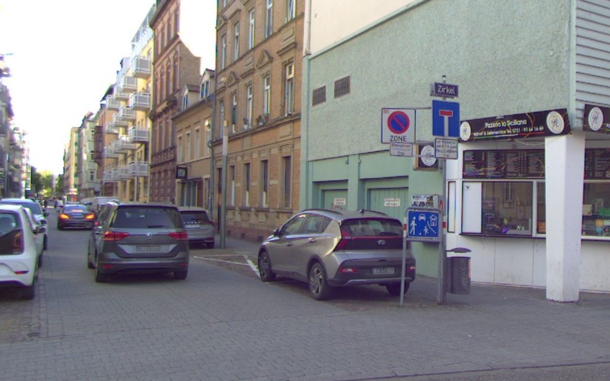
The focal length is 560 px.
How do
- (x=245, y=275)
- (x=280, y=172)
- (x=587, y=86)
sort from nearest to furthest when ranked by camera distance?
(x=587, y=86)
(x=245, y=275)
(x=280, y=172)

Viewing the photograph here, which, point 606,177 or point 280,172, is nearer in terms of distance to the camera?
point 606,177

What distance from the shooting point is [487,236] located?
11.5 metres

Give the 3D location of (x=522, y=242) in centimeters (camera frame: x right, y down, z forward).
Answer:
(449, 102, 1112)

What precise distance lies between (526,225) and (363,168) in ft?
17.9

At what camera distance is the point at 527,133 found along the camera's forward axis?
9.88 m

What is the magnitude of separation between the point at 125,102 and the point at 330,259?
166 ft

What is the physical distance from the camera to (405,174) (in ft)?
44.7

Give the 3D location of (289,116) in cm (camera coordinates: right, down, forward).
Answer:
(-50, -253, 2020)

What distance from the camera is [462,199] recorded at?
11738 mm

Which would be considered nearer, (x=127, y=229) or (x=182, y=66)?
(x=127, y=229)

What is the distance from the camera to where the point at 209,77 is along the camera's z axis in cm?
3205

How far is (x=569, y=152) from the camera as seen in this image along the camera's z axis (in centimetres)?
934

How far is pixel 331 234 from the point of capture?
357 inches

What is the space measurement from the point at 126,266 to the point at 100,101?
7638 centimetres

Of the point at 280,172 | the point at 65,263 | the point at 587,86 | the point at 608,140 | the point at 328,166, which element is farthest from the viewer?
the point at 280,172

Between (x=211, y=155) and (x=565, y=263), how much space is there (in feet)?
75.9

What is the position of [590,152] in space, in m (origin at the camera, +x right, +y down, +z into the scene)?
(5.64, -0.73, 10.52)

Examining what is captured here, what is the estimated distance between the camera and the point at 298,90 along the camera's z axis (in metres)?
19.6

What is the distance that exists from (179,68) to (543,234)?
3301 cm

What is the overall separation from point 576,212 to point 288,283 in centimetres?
593

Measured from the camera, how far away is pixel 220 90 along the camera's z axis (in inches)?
1137

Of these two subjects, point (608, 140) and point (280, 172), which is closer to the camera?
point (608, 140)
